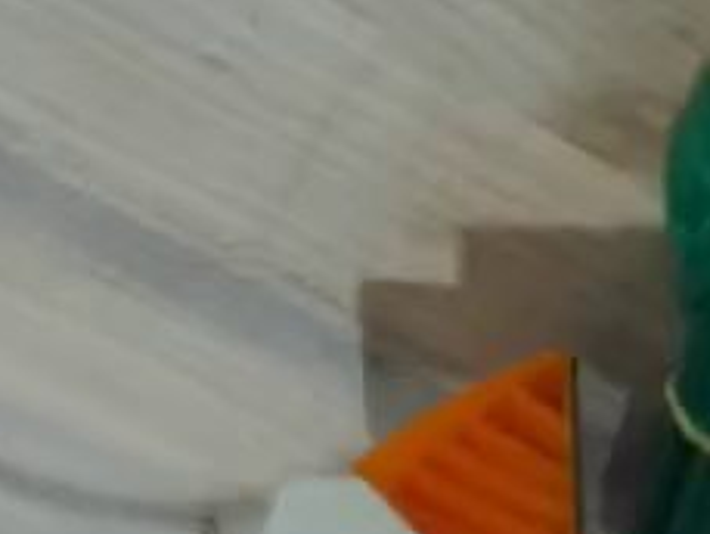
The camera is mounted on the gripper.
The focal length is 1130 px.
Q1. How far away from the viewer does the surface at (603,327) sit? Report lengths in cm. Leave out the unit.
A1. 19.8

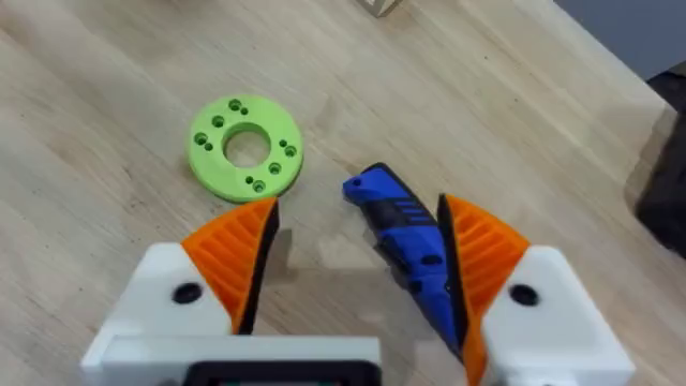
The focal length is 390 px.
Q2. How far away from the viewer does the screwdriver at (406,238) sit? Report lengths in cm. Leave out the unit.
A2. 29.9

